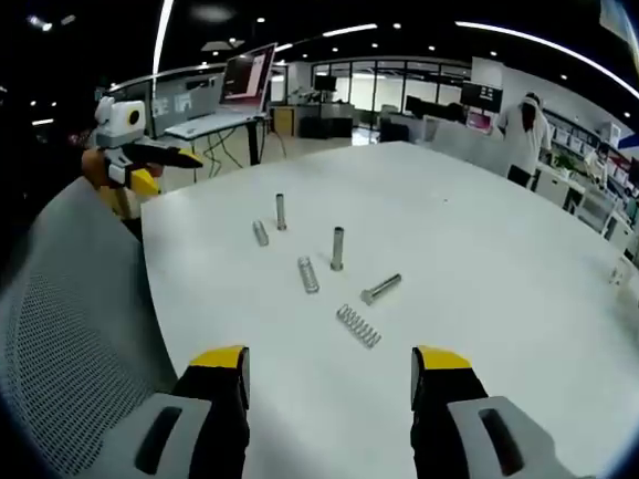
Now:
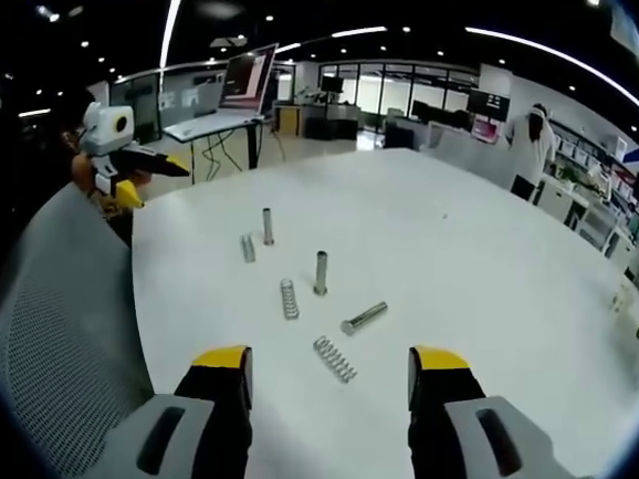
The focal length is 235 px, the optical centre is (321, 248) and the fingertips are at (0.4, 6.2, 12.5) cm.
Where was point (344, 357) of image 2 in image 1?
[367, 324]
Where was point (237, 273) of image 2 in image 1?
[252, 257]
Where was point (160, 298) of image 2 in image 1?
[175, 286]
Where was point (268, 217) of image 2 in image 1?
[281, 203]
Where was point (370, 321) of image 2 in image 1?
[387, 291]
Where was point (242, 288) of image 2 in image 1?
[260, 268]
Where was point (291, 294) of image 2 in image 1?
[309, 271]
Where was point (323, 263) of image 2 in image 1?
[340, 239]
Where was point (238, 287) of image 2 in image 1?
[255, 268]
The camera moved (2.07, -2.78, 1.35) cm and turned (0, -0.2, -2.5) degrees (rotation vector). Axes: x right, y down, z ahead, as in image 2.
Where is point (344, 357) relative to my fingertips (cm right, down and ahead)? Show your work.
Match in image 1: (367, 324)
Lens distortion: too large to triangulate
Depth by eye: about 21.9 cm
Right of the camera: about 2.3 cm
Down from the camera: about 11.0 cm
Offset = (right, down, depth) - fingertips = (2.3, 11.0, 21.9) - (0.4, 6.2, 12.5) = (1.9, 4.8, 9.4) cm
Between the fingers? no
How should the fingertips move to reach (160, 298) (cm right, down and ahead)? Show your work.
Match in image 1: (175, 286)
Lens distortion: too large to triangulate
Depth by eye: about 25.8 cm
Right of the camera: about -21.7 cm
Down from the camera: about 6.7 cm
Offset = (right, down, depth) - fingertips = (-21.7, 6.7, 25.8) - (0.4, 6.2, 12.5) = (-22.1, 0.5, 13.3) cm
Between the fingers? no
